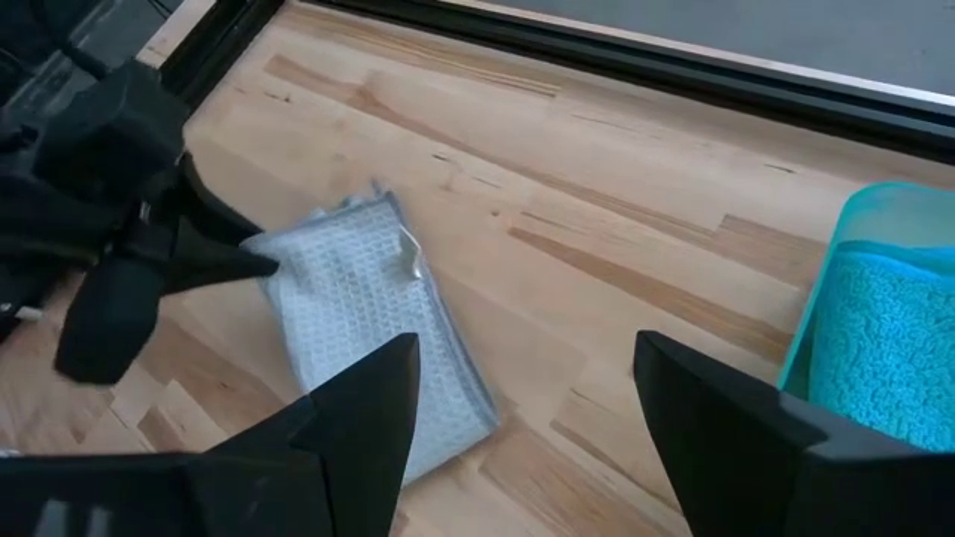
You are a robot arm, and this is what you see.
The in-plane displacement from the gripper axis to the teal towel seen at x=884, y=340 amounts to 155 mm right and 42 mm down.
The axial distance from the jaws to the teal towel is 81 mm.
